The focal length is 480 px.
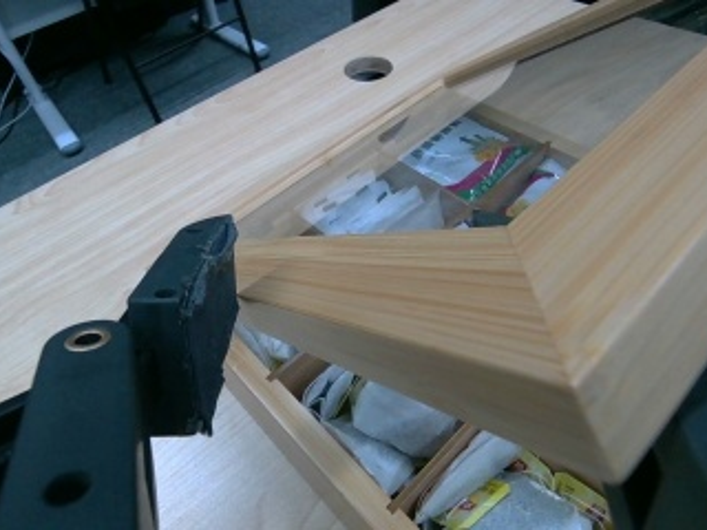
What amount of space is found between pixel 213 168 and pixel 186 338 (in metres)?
0.352

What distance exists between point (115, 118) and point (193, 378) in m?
1.874

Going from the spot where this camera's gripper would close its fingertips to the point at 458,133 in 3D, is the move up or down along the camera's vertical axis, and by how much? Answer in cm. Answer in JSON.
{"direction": "up", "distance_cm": 8.4}

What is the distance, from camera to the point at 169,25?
2.106 m

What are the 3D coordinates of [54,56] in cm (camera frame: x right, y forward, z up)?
(-119.9, 182.8, 83.7)

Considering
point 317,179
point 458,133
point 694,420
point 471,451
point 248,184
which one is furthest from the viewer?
point 248,184

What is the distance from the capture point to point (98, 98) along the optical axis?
176.3cm

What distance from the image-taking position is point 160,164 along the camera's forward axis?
16.34 inches

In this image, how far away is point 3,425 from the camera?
0.069 meters

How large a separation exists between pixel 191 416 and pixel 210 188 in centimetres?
33.1

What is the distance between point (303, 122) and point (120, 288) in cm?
22.2

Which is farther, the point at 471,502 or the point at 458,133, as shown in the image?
the point at 458,133

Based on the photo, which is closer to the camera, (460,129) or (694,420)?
(694,420)

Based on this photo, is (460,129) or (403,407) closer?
(403,407)

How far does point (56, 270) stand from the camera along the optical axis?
13.42 inches

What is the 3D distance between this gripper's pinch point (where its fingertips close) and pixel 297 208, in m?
0.162

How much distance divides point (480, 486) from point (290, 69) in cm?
44.0

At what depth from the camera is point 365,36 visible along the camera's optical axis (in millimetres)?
539

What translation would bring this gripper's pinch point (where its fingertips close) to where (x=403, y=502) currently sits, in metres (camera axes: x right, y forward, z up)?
(0.015, 0.059, -0.082)

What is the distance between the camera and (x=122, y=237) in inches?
14.15

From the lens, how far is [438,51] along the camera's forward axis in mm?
509

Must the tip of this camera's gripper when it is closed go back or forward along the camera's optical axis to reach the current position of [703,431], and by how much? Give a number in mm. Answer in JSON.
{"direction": "back", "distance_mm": 52}

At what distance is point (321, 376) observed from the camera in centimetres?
20.5

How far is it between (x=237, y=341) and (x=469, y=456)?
10.8 centimetres

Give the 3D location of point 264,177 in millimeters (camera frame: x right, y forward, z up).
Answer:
(-75, 397, 73)

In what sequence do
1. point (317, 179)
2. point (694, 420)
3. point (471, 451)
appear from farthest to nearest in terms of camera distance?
point (317, 179)
point (471, 451)
point (694, 420)

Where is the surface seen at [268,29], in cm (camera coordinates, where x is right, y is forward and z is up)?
(-36.9, 204.1, 101.5)
